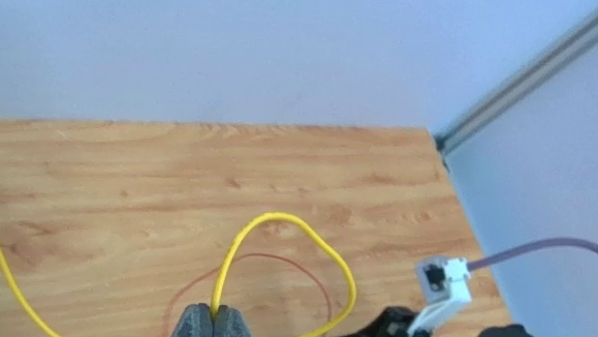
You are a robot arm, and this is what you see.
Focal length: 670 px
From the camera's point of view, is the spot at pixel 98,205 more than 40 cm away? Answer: yes
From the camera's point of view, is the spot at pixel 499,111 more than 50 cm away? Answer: yes
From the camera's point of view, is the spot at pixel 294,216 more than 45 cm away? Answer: yes
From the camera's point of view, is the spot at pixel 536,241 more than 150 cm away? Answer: no
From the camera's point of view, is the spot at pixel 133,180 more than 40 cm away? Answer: yes
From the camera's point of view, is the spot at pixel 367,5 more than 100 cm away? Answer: no
